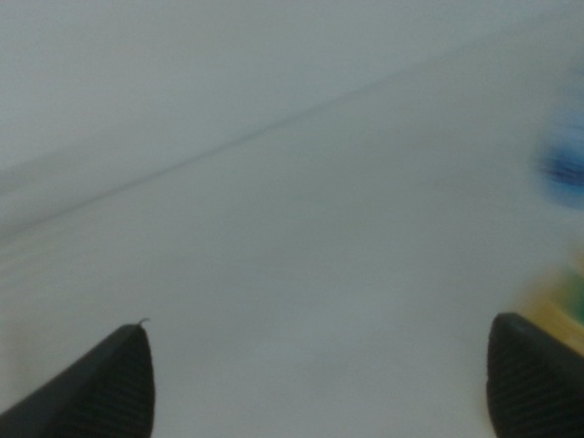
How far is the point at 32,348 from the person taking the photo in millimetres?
450

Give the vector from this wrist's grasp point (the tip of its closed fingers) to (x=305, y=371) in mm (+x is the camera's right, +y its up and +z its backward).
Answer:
(3, -81, -277)

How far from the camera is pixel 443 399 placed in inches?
14.35

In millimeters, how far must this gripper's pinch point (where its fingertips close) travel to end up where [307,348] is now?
296

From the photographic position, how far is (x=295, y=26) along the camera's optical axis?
0.53 metres

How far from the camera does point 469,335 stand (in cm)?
39.2

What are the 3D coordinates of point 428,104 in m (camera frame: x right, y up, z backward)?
(0.142, 0.120, -0.570)

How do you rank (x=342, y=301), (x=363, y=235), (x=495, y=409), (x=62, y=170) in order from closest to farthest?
(x=495, y=409)
(x=342, y=301)
(x=363, y=235)
(x=62, y=170)

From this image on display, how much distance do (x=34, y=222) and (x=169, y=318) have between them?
20.2cm

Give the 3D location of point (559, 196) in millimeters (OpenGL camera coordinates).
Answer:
(222, 19, -454)

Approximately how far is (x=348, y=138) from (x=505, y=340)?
0.46m

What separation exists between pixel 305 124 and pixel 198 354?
273 millimetres

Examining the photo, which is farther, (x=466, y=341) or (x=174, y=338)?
(x=174, y=338)

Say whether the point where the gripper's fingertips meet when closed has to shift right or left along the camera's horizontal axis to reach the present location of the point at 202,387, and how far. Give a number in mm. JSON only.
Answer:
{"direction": "left", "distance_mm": 72}

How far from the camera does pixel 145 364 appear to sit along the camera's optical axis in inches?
4.46

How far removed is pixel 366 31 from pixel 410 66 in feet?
0.26

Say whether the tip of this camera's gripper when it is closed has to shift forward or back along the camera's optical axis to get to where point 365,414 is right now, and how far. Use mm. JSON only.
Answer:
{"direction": "forward", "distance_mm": 249}

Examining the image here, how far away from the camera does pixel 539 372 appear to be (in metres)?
0.09

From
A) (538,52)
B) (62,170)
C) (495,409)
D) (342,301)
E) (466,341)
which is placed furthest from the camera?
(538,52)

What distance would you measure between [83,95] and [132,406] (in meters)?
0.44

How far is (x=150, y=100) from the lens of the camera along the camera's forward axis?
519 mm

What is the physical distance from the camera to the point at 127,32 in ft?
1.54

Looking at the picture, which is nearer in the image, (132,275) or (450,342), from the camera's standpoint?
(450,342)

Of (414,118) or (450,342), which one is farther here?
(414,118)

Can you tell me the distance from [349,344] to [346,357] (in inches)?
0.40

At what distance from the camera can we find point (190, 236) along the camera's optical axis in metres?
0.50

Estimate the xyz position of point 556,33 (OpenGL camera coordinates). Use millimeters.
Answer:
(295, 207, -610)
